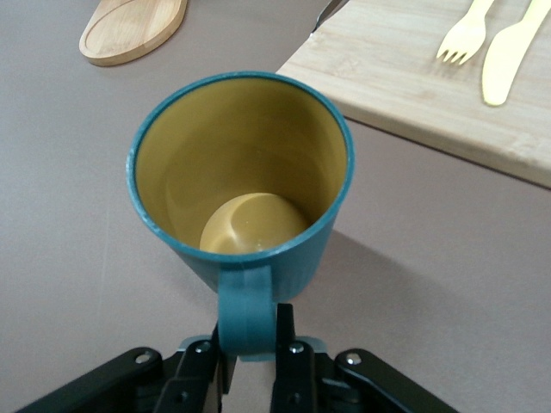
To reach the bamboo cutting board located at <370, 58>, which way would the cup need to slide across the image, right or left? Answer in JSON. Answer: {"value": "right"}
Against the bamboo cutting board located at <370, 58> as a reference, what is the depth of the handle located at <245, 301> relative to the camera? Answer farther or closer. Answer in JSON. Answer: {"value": "closer"}
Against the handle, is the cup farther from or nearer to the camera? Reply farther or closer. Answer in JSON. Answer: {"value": "farther"}
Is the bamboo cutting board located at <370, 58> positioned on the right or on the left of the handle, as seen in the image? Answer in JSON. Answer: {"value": "right"}
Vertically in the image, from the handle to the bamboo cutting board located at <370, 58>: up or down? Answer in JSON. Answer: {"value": "up"}
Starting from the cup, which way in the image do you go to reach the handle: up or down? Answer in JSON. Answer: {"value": "down"}
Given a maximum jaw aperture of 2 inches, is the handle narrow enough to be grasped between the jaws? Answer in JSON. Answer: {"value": true}
